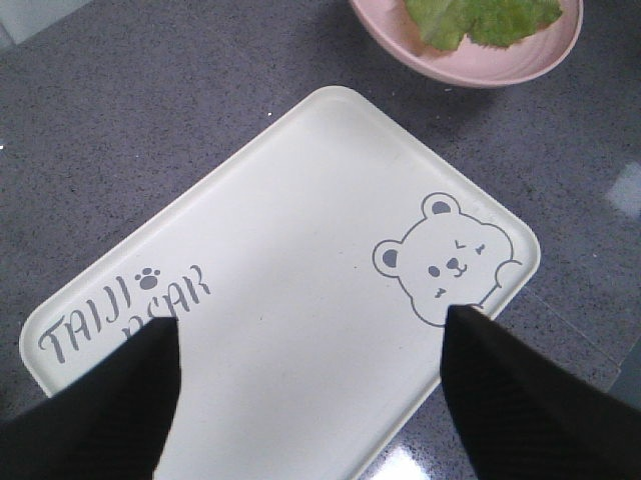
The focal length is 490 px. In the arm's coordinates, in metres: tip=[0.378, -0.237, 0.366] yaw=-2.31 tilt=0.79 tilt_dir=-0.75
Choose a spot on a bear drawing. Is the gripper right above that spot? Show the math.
Bear drawing: pixel (453, 259)
Going straight down, the gripper lands at: (294, 405)
Offset right in the picture: about 0.139 m
Offset up in the picture: about 0.121 m
Picture right, in the arm's axes = (cos(yaw), sin(yaw)) = (cos(-2.31), sin(-2.31)) = (-0.674, -0.739)
Picture up, in the arm's axes = (-sin(yaw), cos(yaw)) = (0.739, -0.674)
Move = offset right * picture right + offset up * picture up = 0.139 * (-0.674, -0.739) + 0.121 * (0.739, -0.674) = (-0.004, -0.184) m
New position = tip + move = (0.378, -0.237) + (-0.004, -0.184) = (0.374, -0.421) m
Length of the move = sqrt((-0.004)^2 + (-0.184)^2) = 0.184 m
Lined up (within 0.02 m)? 0.184 >= 0.02, so no
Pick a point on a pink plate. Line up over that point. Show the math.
Pink plate: pixel (482, 67)
Going straight down, the gripper lands at: (294, 405)
Offset right in the picture: about 0.174 m
Offset up in the picture: about 0.301 m
Picture right, in the arm's axes = (cos(yaw), sin(yaw)) = (cos(-2.31), sin(-2.31)) = (-0.674, -0.739)
Picture up, in the arm's axes = (-sin(yaw), cos(yaw)) = (0.739, -0.674)
Move = offset right * picture right + offset up * picture up = 0.174 * (-0.674, -0.739) + 0.301 * (0.739, -0.674) = (0.105, -0.331) m
New position = tip + move = (0.378, -0.237) + (0.105, -0.331) = (0.483, -0.568) m
Length of the move = sqrt(0.105^2 + (-0.331)^2) = 0.347 m
Lined up before moving (within 0.02 m)? 0.347 >= 0.02, so no
